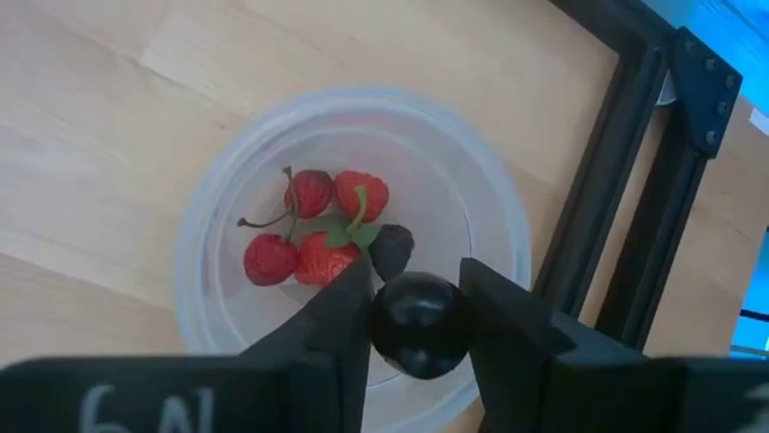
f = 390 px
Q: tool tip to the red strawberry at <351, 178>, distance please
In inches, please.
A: About 2.9 inches.
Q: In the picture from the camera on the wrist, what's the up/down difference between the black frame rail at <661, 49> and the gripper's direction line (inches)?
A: Go 2.6 inches up.
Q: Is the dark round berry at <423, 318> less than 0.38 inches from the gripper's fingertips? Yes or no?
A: no
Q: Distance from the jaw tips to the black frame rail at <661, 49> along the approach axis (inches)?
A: Approx. 5.9 inches.
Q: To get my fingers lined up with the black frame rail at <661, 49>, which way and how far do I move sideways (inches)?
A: Best guess: 6.0 inches to the right.
